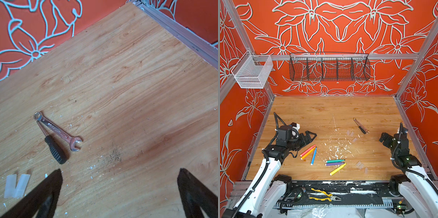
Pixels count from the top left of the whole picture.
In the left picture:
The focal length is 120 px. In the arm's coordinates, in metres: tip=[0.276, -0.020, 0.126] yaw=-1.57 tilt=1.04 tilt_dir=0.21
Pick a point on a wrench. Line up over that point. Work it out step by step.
Wrench: pixel (58, 130)
Where the gripper would land: (142, 179)
Gap right in the picture ≈ -0.178 m
Gap up in the picture ≈ 0.090 m
Picture right, in the arm's axes = (cos(yaw), sin(yaw)) = (cos(-1.57), sin(-1.57)) = (0.001, -1.000)
Picture up, in the arm's axes = (-sin(yaw), cos(yaw)) = (1.000, 0.001)
Move = gap right · picture right + gap up · picture up = -0.178 · (0.001, -1.000) + 0.090 · (1.000, 0.001) = (0.090, 0.178) m
Target = tip + move = (0.276, -0.020) + (0.090, 0.178) = (0.366, 0.158) m
Length of the move = √(0.090² + 0.178²) = 0.199 m
Already lined up (within 0.02 m)? 0.199 ≥ 0.02, so no
